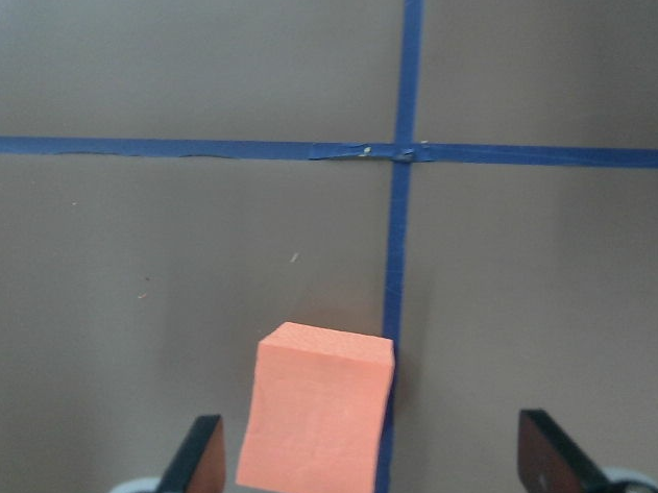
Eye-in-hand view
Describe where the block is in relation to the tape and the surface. The block is on the grey surface, next to the strip of blue tape that runs up the photo.
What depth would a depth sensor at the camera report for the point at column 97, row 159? Roughly 10.5 inches
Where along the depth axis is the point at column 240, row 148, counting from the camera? Roughly 10.3 inches
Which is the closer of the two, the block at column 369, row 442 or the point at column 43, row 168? The block at column 369, row 442
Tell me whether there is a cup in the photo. No, there isn't.
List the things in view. An orange-pink block, crossing strips of blue tape, a grey surface and two dark gripper fingers are in view.
